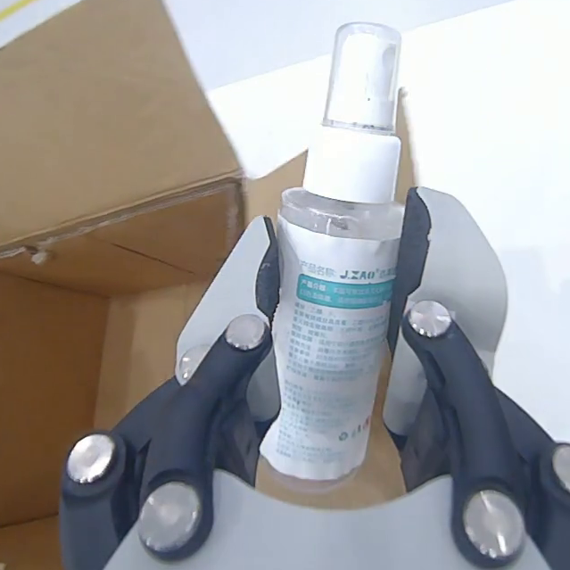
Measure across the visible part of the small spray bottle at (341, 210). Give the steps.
True size ≈ 14.5 cm
Endpoints: (307, 488), (365, 23)
Size in pixels = √((365 - 307)² + (488 - 23)²) = 469 px
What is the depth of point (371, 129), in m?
0.12
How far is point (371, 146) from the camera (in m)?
0.12
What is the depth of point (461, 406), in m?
0.07
